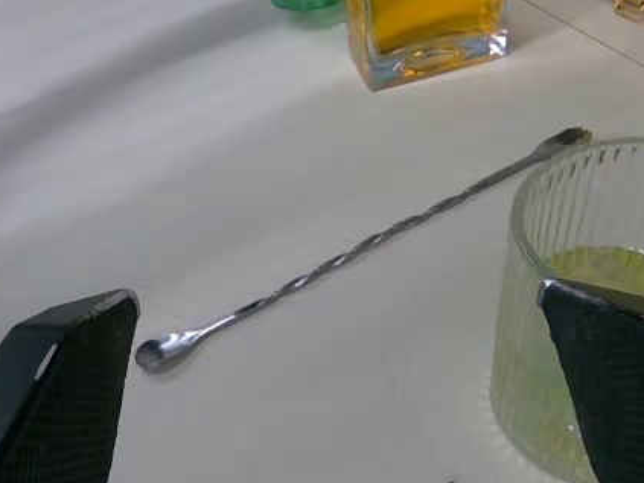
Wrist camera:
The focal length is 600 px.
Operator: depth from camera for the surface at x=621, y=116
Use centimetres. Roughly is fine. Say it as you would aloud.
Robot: thirty-three centimetres
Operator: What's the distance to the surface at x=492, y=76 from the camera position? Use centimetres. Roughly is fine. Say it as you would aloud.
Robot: thirty-seven centimetres
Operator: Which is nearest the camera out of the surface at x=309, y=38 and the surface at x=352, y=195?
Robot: the surface at x=352, y=195
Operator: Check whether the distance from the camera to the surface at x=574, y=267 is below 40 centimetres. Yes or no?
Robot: yes
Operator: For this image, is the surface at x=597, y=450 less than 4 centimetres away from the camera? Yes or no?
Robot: no
